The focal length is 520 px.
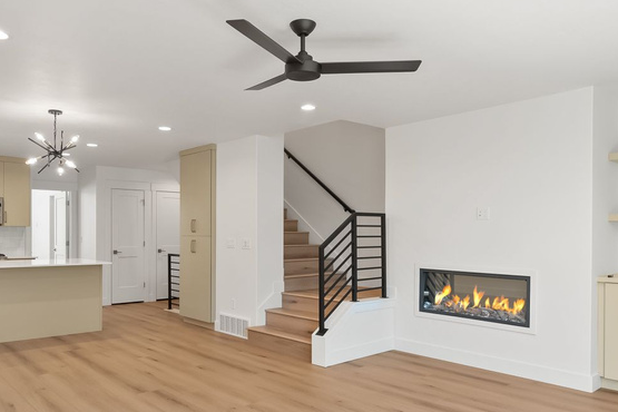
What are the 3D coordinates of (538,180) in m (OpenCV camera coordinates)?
(1.95, -0.20, 4.58)

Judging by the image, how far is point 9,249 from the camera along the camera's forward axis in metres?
7.97

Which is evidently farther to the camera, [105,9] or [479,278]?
[479,278]

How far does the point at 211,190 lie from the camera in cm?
687

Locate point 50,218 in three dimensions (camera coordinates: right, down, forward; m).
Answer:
(-4.85, 0.25, 9.50)

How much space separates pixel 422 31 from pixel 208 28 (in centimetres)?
124

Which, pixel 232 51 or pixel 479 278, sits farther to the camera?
pixel 479 278

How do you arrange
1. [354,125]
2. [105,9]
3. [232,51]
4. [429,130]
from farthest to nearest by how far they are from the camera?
[354,125] → [429,130] → [232,51] → [105,9]

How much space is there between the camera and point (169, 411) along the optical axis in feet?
11.6

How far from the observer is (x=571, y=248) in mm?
4360

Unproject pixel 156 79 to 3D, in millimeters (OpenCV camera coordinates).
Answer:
(-1174, -954, 4008)

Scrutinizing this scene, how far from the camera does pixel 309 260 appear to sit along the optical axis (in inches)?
284

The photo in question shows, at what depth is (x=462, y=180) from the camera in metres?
5.11

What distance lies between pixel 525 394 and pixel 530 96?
245 cm

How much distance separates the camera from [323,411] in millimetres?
3615

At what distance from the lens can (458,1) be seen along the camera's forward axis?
280 centimetres

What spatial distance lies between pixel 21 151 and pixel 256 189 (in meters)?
3.69

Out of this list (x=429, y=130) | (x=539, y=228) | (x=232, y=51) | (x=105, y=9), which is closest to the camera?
(x=105, y=9)

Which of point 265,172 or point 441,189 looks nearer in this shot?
point 441,189

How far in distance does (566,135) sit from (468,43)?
62.7 inches

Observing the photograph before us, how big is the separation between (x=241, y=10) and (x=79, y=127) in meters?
3.64

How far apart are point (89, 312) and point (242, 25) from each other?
4.99 meters

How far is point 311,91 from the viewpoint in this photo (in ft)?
14.5
